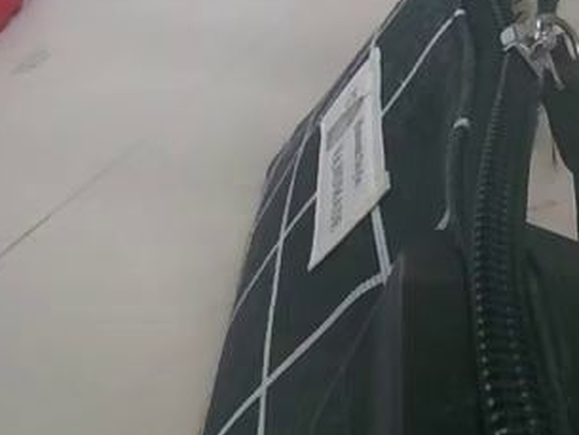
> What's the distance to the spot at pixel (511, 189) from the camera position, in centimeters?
8.0 cm
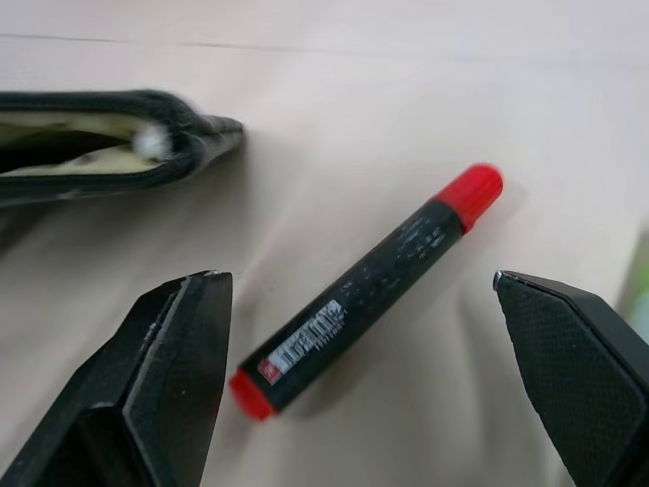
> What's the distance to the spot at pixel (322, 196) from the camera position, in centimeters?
17.2 cm
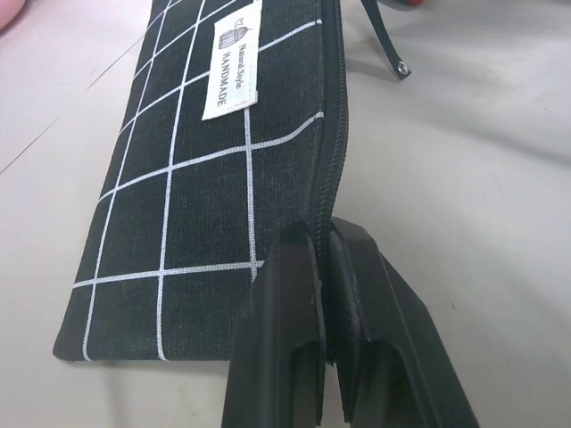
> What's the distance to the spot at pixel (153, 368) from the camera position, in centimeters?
12.9 cm
